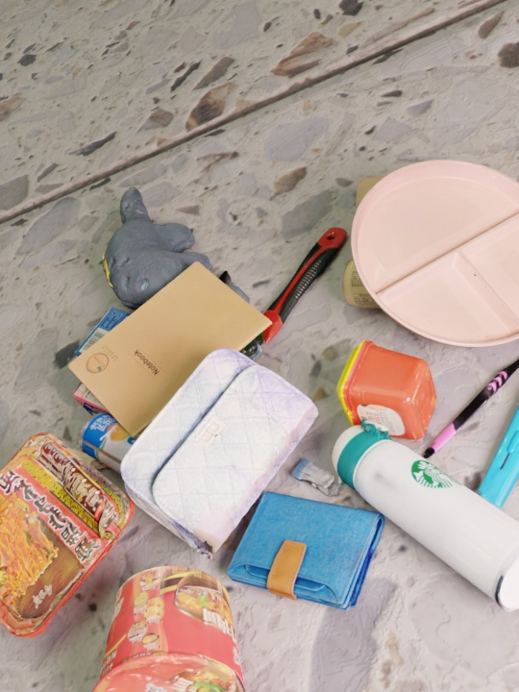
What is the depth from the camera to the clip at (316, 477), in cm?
90.8
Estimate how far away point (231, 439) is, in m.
0.88
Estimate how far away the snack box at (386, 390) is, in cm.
88.8
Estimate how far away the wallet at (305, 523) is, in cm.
85.4
